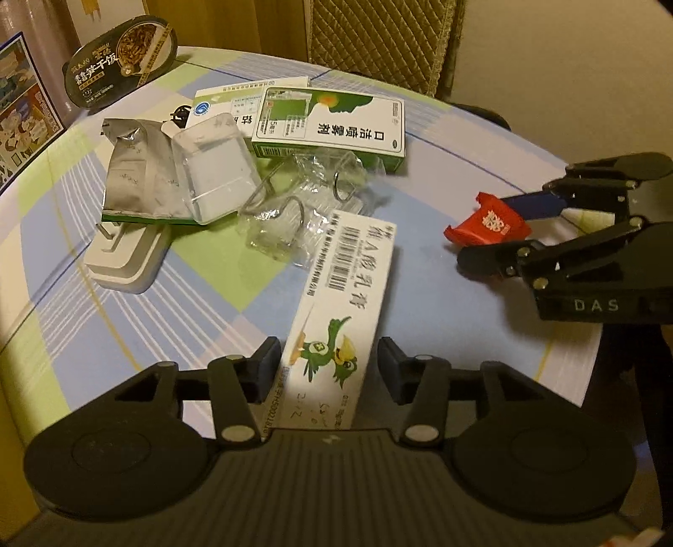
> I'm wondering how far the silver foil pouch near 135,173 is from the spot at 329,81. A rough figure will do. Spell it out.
ten inches
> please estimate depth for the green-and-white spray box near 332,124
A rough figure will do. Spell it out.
eight inches
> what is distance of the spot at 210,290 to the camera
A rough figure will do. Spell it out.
eight inches
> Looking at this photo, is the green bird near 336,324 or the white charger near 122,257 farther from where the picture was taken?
the white charger
